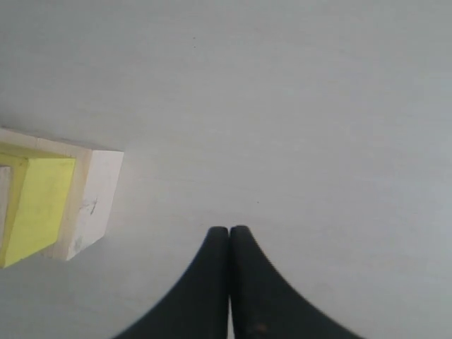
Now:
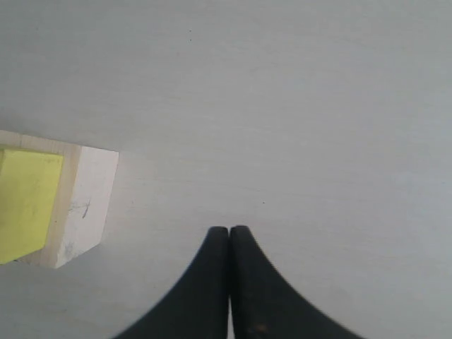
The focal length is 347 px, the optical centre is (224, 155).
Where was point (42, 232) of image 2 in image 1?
[55, 228]
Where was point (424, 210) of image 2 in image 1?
[405, 214]
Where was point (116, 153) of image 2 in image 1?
[122, 153]
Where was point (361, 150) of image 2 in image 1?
[349, 157]
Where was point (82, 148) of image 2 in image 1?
[93, 152]
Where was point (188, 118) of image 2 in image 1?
[190, 122]
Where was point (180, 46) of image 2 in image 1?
[184, 53]
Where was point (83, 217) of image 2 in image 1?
[91, 213]
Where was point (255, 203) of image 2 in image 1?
[249, 203]
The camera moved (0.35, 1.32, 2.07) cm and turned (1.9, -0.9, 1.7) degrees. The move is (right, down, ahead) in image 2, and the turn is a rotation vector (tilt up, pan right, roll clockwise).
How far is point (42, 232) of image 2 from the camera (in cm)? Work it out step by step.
Same point in image 1: (55, 228)
Lens distortion: small
With the camera's turn undone = (55, 228) rotated by (-1.9, 0.9, -1.7) degrees = (63, 244)
Disparity in x = 63 - 42 = 21 px
Pixels from centre = 63 - 224 = -161 px
Depth = (focal length * move right - pixels from centre * move ahead) / disparity = (347 * 0.35 - (-161) * 2.07) / 21 = (121.45 - (-333.27)) / 21 = 454.72 / 21 = 21.7 cm
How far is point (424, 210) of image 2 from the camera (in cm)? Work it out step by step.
Same point in image 1: (405, 214)
Lens distortion: small
With the camera's turn undone = (405, 214) rotated by (-1.9, 0.9, -1.7) degrees = (415, 221)
Disparity in y = 221 - 210 = 11 px
Pixels from centre = 221 - 155 = 66 px
Depth = (focal length * move down - pixels from centre * move ahead) / disparity = (347 * 1.32 - 66 * 2.07) / 11 = (458.04 - 136.62) / 11 = 321.42 / 11 = 29.2 cm
